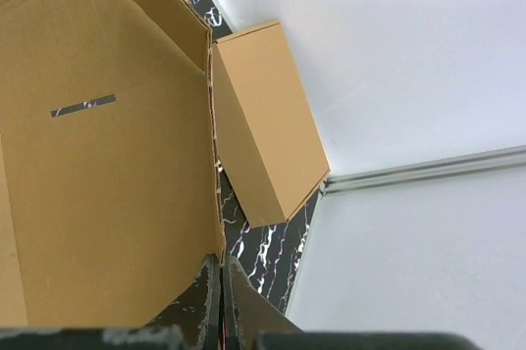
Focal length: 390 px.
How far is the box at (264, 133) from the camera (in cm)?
52.8
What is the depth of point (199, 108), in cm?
20.2
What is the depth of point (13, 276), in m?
0.290
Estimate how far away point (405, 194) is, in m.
0.721
